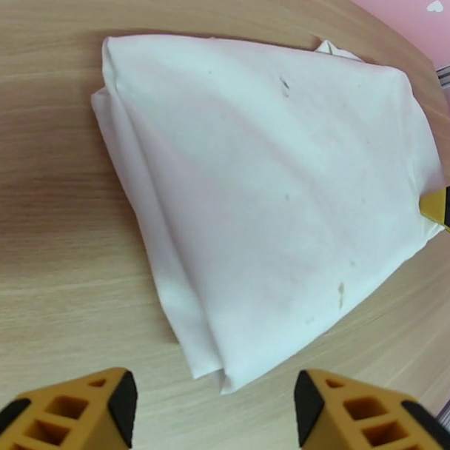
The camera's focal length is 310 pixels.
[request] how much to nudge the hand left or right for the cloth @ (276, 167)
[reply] From here, 1.5 in to the right.
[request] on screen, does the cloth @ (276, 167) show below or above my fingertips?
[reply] In the photo, the cloth @ (276, 167) is above the fingertips.
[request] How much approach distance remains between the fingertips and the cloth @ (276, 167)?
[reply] 4.8 in.
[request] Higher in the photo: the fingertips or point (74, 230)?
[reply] Point (74, 230) is higher in the photo.
